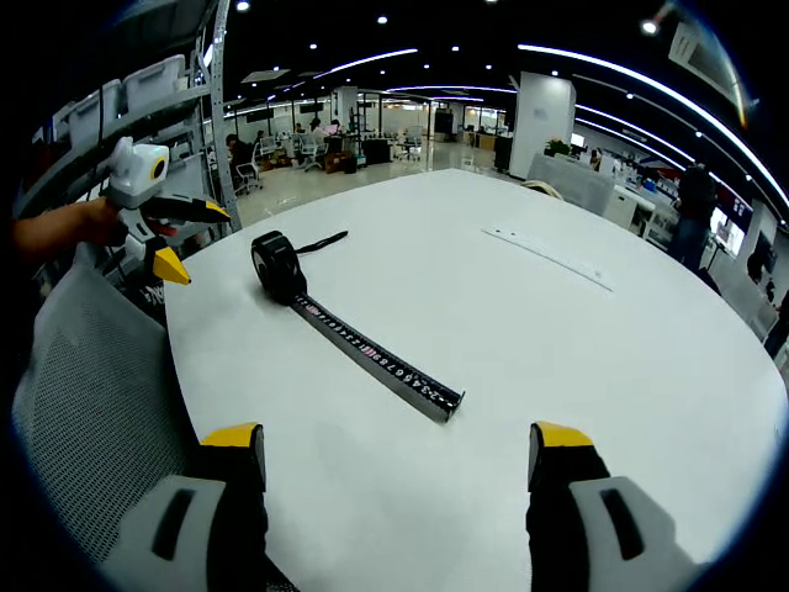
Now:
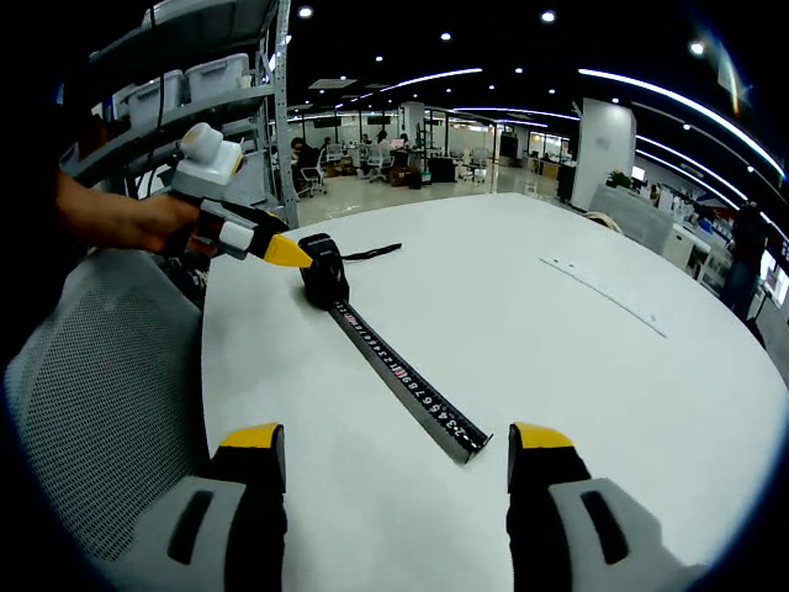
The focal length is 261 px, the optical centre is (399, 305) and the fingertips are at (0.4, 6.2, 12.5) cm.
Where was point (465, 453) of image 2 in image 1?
[443, 412]
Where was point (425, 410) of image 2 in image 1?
[399, 380]
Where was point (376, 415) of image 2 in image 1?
[354, 393]
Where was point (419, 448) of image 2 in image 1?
[398, 420]
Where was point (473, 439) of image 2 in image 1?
[448, 399]
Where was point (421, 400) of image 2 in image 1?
[393, 372]
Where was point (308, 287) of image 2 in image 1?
[267, 285]
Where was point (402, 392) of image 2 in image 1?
[374, 368]
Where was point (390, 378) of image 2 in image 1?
[360, 357]
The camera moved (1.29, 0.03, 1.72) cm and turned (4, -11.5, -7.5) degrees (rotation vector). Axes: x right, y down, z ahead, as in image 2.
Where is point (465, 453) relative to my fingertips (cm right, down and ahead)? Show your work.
Match in image 1: (443, 412)
Lens distortion: too large to triangulate
Depth ≈ 16.6 cm
Right of the camera ≈ 4.9 cm
Down from the camera ≈ 11.0 cm
From the fingertips = (right, down, depth) - fingertips = (4.9, 11.0, 16.6) - (0.4, 6.2, 12.5) = (4.5, 4.8, 4.1) cm
Is that point where the fingertips would close? no
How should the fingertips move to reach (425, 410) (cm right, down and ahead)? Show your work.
Match in image 1: (399, 380)
Lens distortion: too large to triangulate
Depth ≈ 19.8 cm
Right of the camera ≈ 2.1 cm
Down from the camera ≈ 8.5 cm
From the fingertips = (right, down, depth) - fingertips = (2.1, 8.5, 19.8) - (0.4, 6.2, 12.5) = (1.7, 2.3, 7.3) cm
Is that point where the fingertips would close? no
